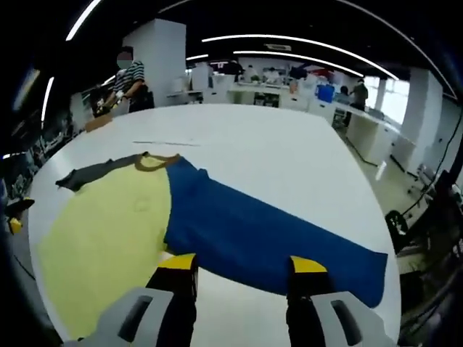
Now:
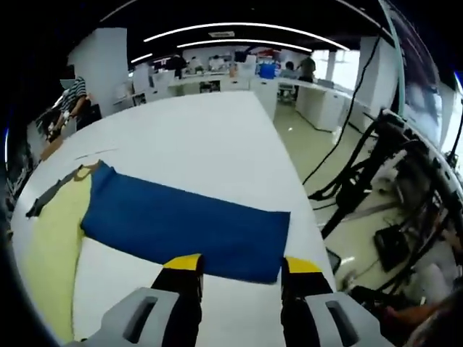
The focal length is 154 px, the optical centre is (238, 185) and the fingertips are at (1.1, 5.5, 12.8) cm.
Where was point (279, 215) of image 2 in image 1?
[379, 256]
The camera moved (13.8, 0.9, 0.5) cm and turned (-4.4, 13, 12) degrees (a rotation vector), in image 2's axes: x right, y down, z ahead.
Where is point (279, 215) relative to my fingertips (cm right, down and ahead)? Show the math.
Match in image 1: (379, 256)
Lens distortion: too large to triangulate
Depth by eye ≈ 18.4 cm
Right of the camera ≈ 5.1 cm
Down from the camera ≈ 3.7 cm
From the fingertips = (right, down, depth) - fingertips = (5.1, 3.7, 18.4) - (1.1, 5.5, 12.8) = (4.0, -1.8, 5.6) cm
Would the fingertips close on that exact spot? no
